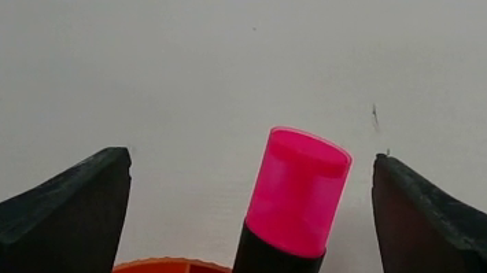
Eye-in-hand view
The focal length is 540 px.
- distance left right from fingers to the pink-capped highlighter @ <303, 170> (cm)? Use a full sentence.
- Seen from the wrist camera, the pink-capped highlighter @ <303, 170> is offset from the fingertips by 1.6cm right.
